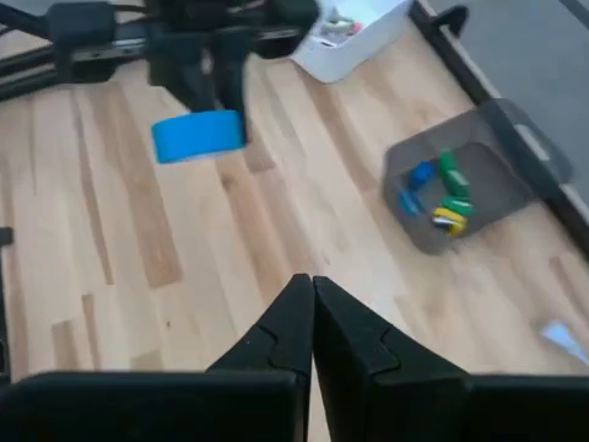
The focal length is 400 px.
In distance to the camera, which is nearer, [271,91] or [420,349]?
[420,349]

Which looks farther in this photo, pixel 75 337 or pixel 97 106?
pixel 97 106

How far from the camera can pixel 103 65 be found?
267 millimetres

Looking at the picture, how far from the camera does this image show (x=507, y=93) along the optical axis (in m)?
1.719

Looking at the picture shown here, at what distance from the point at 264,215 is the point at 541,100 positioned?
164.6 cm

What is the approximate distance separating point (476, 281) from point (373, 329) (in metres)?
0.492

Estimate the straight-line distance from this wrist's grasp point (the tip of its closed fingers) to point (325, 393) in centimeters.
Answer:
2.9

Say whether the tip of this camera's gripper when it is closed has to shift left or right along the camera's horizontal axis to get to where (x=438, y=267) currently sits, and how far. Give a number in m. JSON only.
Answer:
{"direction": "right", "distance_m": 0.179}

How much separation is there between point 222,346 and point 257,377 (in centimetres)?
47.4

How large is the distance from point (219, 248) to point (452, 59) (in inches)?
18.68

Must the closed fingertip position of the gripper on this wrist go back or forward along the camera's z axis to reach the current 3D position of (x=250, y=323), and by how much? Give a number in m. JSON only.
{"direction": "forward", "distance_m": 0.383}

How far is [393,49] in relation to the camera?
675 millimetres

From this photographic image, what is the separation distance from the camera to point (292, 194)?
56.4 cm

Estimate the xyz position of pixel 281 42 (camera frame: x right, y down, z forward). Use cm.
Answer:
(-1.1, -14.8, 33.1)

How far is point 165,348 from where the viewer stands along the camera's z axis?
47.9 cm

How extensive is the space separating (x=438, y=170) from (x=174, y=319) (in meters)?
0.414

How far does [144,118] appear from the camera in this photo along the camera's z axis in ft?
2.035

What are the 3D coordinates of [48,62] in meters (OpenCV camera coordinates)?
(-0.421, -0.272, 0.657)

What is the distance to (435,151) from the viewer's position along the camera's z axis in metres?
0.566

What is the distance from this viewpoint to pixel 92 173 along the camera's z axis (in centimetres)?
57.9

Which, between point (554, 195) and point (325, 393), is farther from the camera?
point (554, 195)

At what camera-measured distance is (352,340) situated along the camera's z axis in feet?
0.227

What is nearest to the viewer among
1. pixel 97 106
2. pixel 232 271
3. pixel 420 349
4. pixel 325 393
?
pixel 420 349

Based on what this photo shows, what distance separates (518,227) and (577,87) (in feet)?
5.188

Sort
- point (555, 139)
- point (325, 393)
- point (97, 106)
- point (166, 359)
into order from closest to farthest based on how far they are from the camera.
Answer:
1. point (325, 393)
2. point (166, 359)
3. point (97, 106)
4. point (555, 139)

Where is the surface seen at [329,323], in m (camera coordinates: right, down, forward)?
(0.007, 0.021, 0.082)

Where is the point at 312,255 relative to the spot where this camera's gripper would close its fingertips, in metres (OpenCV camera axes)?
(0.018, 0.027, 0.418)
